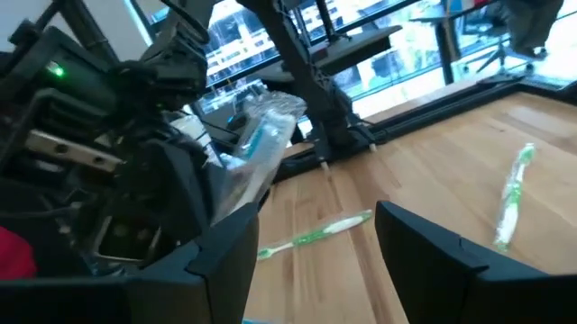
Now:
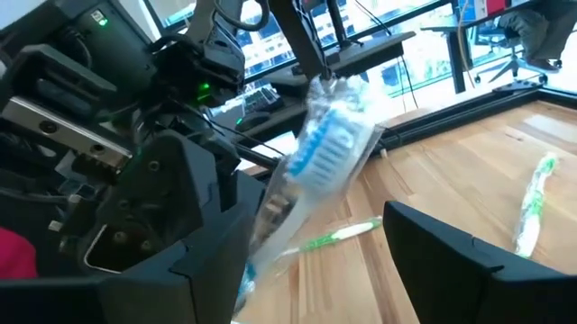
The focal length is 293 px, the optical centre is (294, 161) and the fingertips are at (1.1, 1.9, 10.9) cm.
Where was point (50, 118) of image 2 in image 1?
[62, 142]
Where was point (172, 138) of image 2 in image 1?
[155, 144]
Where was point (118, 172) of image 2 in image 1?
[116, 176]
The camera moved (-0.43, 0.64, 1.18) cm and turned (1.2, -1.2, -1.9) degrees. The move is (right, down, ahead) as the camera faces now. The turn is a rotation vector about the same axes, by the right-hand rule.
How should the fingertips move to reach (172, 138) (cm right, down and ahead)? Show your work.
Same point in image 1: (155, 144)
Lens distortion: small
With the camera's turn undone = (155, 144) rotated by (-1.2, 1.2, 1.9) degrees = (163, 146)
Disparity in x = 163 − 172 = -9 px, too small to triangulate
Estimated depth ≈ 13.6 cm
Right of the camera = (x − centre x) × depth / focal length = (172 − 294) × 13.6 / 293 = -5.7 cm
Down from the camera = (y − centre y) × depth / focal length = (138 − 161) × 13.6 / 293 = -1.1 cm
From the fingertips = (right, down, depth) − fingertips = (-5.7, -1.1, 13.6) − (1.1, 1.9, 10.9) = (-6.8, -3.0, 2.7) cm
Between the fingers? no
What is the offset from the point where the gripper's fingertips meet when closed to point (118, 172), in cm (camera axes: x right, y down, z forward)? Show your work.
Same point in image 1: (116, 176)
Lens distortion: small
With the camera's turn undone = (116, 176) rotated by (-1.2, 1.2, 1.9) degrees = (124, 176)
Disparity in x = 124 − 118 = 6 px, too small to triangulate
Estimated depth ≈ 14.7 cm
Right of the camera = (x − centre x) × depth / focal length = (118 − 294) × 14.7 / 293 = -8.8 cm
Down from the camera = (y − centre y) × depth / focal length = (172 − 161) × 14.7 / 293 = 0.6 cm
From the fingertips = (right, down, depth) − fingertips = (-8.8, 0.6, 14.7) − (1.1, 1.9, 10.9) = (-9.9, -1.3, 3.8) cm
Between the fingers? no
